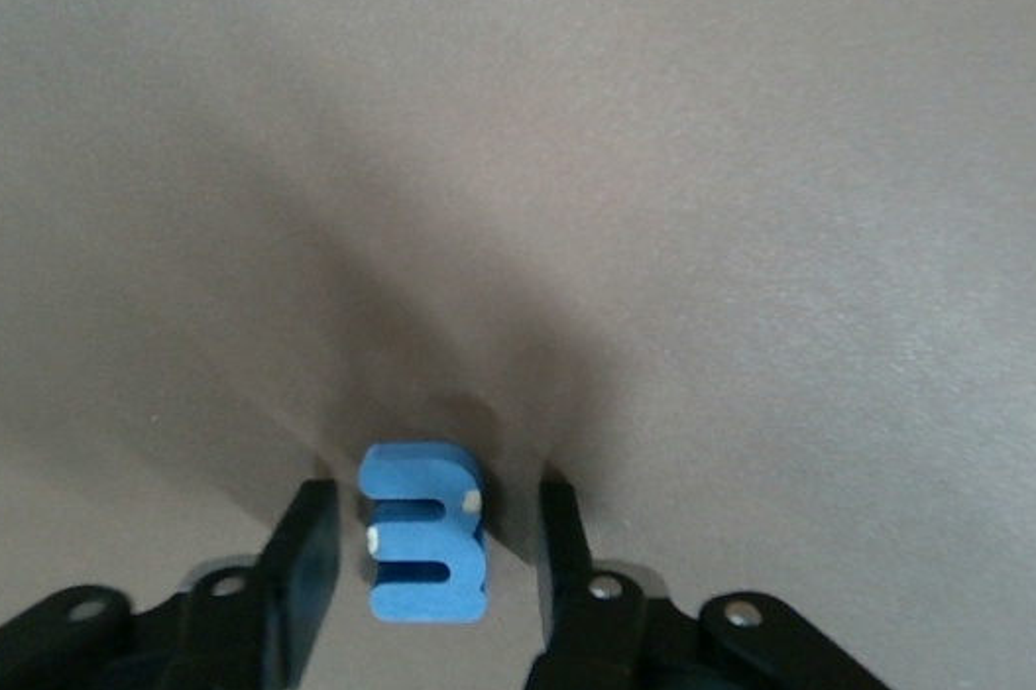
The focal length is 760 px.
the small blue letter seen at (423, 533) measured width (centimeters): 2.3
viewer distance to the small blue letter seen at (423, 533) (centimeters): 14.8
